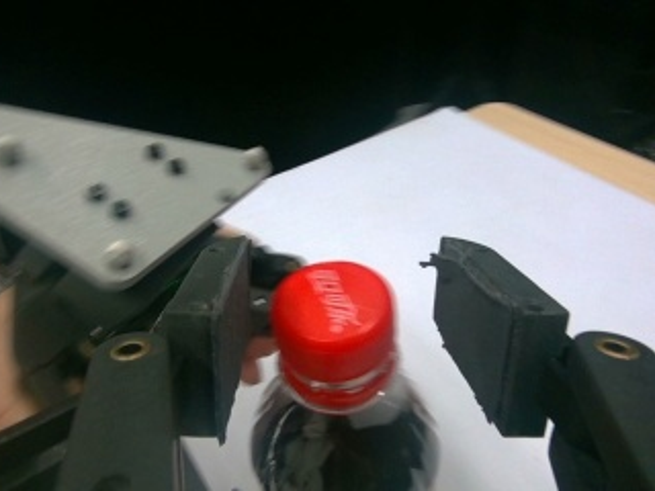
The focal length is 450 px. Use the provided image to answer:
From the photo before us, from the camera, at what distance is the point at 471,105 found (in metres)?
1.504

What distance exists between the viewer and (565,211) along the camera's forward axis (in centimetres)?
43.5

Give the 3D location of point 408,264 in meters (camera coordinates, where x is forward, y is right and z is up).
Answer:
(0.401, 0.071, -0.017)

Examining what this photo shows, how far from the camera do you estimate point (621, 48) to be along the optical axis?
1277 millimetres

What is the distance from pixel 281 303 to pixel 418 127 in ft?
1.679

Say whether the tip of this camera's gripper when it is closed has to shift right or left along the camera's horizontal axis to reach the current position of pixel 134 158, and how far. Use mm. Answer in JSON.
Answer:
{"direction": "left", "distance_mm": 54}

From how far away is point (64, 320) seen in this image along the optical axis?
0.417 feet

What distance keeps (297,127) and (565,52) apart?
831 mm

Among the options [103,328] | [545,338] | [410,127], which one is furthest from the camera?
[410,127]

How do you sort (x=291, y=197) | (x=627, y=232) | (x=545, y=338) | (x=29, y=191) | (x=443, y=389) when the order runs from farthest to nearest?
(x=291, y=197) > (x=627, y=232) > (x=443, y=389) > (x=29, y=191) > (x=545, y=338)

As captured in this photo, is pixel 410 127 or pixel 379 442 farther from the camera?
pixel 410 127

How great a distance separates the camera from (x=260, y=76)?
1095 millimetres

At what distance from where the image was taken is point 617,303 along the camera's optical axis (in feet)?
1.150

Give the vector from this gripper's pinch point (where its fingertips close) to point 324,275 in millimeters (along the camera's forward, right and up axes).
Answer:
(4, -4, -1)

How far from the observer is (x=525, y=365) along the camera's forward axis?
7.3 centimetres

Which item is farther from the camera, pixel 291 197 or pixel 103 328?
pixel 291 197

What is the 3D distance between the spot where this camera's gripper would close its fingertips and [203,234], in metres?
0.042

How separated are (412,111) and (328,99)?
0.388 m

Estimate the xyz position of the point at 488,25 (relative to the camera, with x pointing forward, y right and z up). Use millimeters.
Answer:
(1362, 483, 665)

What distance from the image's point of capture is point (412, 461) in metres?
0.126

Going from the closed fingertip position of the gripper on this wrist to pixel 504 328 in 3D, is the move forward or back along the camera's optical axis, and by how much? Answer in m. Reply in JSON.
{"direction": "back", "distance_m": 0.039}

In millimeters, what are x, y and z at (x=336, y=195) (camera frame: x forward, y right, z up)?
(485, 9, 55)

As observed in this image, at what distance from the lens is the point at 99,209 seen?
0.336 ft

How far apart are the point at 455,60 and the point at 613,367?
1545 mm

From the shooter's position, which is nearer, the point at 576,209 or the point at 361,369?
the point at 361,369

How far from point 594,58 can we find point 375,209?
1.231 meters

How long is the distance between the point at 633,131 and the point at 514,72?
0.427 metres
